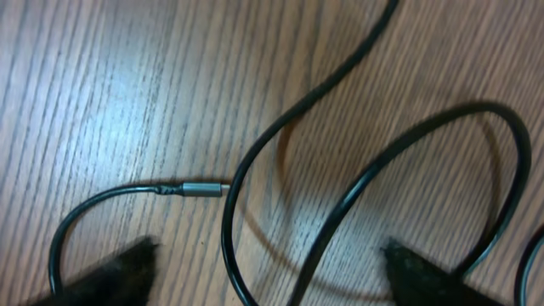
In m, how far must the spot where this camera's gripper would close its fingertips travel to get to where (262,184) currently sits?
0.065

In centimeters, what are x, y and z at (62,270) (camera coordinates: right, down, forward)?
(-13.2, 7.4, 17.1)

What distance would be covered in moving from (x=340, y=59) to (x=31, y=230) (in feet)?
0.692

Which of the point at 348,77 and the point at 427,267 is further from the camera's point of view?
the point at 348,77

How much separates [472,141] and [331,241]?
0.309ft

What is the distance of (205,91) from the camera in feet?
0.501

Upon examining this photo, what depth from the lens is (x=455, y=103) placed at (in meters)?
0.146

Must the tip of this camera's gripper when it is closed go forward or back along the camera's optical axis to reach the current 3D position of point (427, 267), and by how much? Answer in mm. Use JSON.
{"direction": "back", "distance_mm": 24}

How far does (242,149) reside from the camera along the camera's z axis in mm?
156

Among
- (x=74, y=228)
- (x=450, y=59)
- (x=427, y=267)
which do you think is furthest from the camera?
(x=74, y=228)

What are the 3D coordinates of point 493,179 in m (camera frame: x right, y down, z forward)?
(0.121, 0.014, 0.150)

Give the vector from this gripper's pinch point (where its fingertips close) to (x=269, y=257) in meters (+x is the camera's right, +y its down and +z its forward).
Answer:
(-0.001, 0.028, 0.068)

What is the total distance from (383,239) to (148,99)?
15.5 cm

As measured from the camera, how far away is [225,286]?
167mm

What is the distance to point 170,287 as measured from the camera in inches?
6.67

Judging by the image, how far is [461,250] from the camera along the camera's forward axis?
0.514 ft

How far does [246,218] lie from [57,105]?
0.418 feet

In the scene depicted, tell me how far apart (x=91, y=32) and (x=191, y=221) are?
0.120 meters

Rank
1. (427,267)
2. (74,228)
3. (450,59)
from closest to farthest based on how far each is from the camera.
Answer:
1. (427,267)
2. (450,59)
3. (74,228)

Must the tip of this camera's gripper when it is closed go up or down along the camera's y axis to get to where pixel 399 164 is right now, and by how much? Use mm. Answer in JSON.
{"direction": "up", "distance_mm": 28}

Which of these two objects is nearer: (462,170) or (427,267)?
(427,267)

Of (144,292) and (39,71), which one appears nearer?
(144,292)

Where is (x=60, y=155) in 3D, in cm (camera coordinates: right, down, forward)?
(-12.6, 0.1, 16.2)

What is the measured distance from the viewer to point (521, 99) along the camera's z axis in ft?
0.473

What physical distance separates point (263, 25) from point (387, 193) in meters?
0.114

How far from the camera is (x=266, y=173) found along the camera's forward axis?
0.157 m

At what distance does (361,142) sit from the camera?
15.1 centimetres
